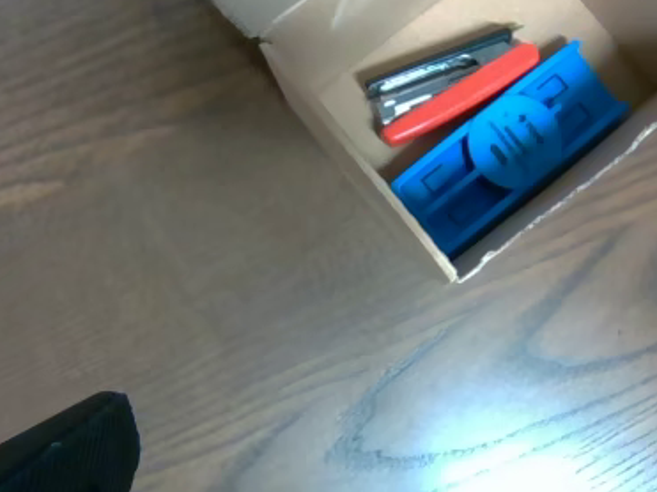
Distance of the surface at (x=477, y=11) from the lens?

34.3 cm

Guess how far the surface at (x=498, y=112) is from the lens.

31.2 cm

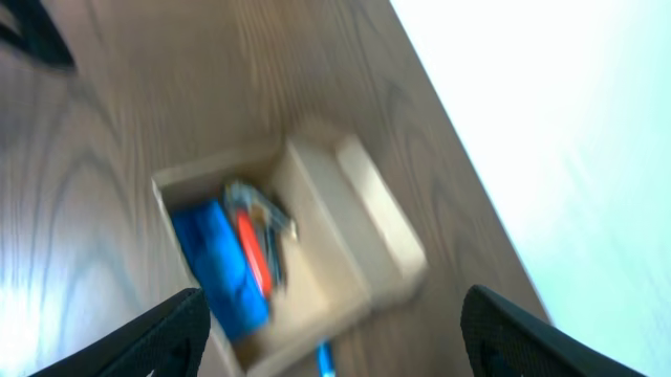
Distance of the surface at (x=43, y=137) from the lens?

37.7 cm

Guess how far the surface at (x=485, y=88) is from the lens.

57.3 cm

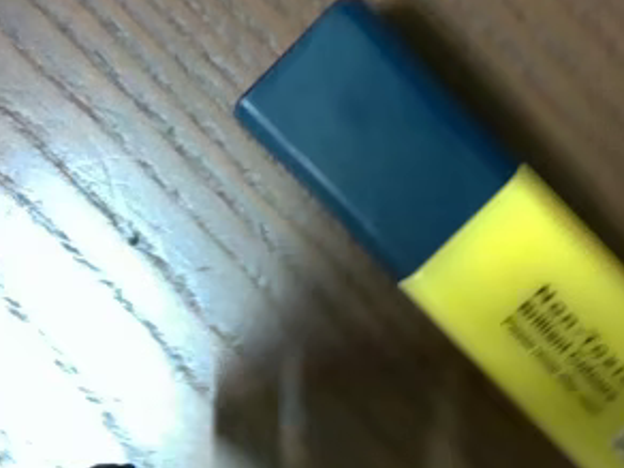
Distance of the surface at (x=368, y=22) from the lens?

9.2 cm

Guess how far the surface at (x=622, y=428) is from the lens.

9.4 cm

